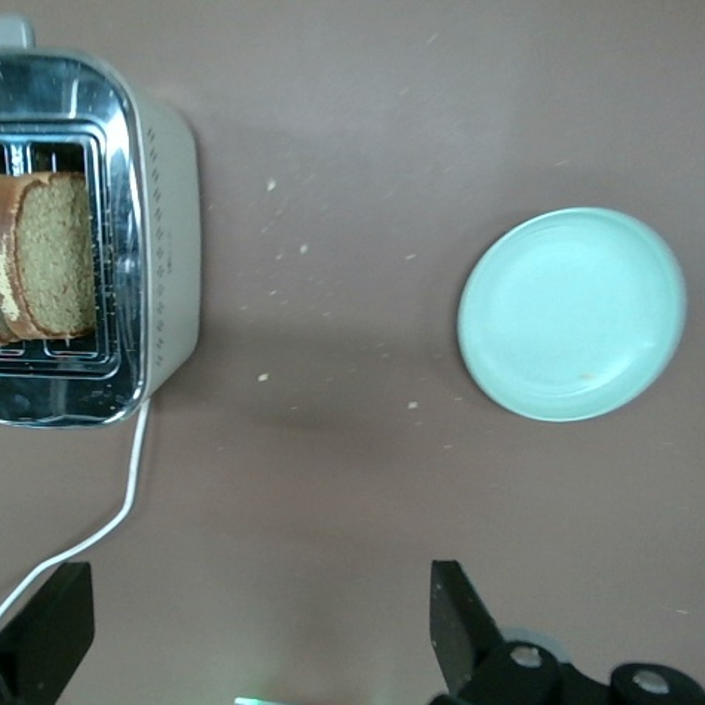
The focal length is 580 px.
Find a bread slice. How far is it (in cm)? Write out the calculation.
Location: (39, 212)
Opposite edges: (36, 174), (46, 338)
Span in the image = sqrt((46 - 36)**2 + (338 - 174)**2) = 164 px
True span ~ 10.0 cm
Distance = focal length * true span / span in the image = 580 * 10.0 / 164 = 35.4 cm
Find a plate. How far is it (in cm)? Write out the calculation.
Location: (572, 305)
Opposite edges: (463, 351), (682, 278)
Span in the image = sqrt((682 - 463)**2 + (351 - 278)**2) = 231 px
True span ~ 20.8 cm
Distance = focal length * true span / span in the image = 580 * 20.8 / 231 = 52.2 cm
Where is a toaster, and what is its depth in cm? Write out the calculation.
Location: (14, 105)
Opposite edges: (44, 49), (71, 425)
Span in the image = sqrt((71 - 44)**2 + (425 - 49)**2) = 377 px
True span ~ 24.2 cm
Distance = focal length * true span / span in the image = 580 * 24.2 / 377 = 37.2 cm
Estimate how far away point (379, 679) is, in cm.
66.2
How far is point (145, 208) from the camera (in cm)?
37.5
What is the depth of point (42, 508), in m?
0.63
